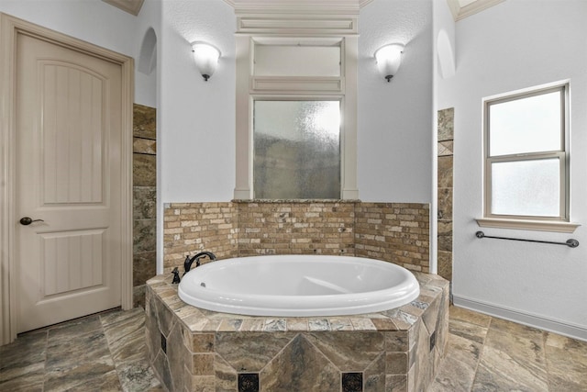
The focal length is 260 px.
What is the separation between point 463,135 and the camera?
2332 mm

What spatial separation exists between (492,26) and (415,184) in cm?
153

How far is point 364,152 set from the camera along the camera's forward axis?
219 cm

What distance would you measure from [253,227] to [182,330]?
113cm

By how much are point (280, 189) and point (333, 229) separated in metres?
0.57

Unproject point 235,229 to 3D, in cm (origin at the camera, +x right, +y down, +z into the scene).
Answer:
(-49, 29, 221)

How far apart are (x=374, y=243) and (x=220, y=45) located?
2.05m

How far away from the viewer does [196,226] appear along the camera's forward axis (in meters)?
2.01

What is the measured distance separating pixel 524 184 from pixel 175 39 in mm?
2937

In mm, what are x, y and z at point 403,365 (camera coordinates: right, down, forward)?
(445, 688, 1060)

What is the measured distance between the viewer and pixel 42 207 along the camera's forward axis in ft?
6.14

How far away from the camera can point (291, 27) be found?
220cm

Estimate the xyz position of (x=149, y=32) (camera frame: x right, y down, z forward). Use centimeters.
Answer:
(-115, -130, 207)

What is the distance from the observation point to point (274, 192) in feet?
7.48

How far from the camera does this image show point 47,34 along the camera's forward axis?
6.04ft

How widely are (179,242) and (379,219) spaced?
5.10ft

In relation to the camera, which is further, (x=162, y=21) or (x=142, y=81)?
(x=142, y=81)

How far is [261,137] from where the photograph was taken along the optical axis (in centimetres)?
228

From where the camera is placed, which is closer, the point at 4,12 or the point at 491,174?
the point at 4,12

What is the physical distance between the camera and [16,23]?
1729 mm
